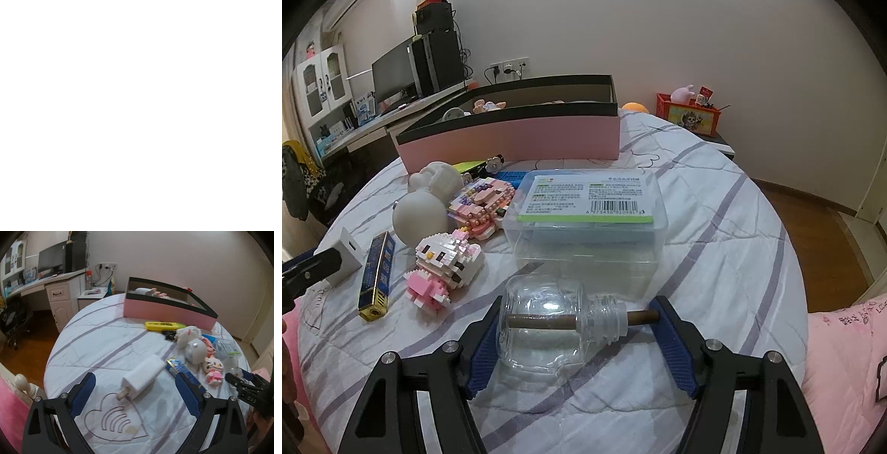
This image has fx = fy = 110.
The white block at pixel [144, 376] sits 10 cm from the camera.
Of the spot at pixel [86, 366] and the spot at pixel [66, 339], the camera is closer to the spot at pixel [86, 366].
Along the camera's viewing axis, the bed at pixel [106, 340] is 17 cm out.
Of the spot at pixel [201, 356] and the spot at pixel [179, 272], the one sitting further away is the spot at pixel [179, 272].
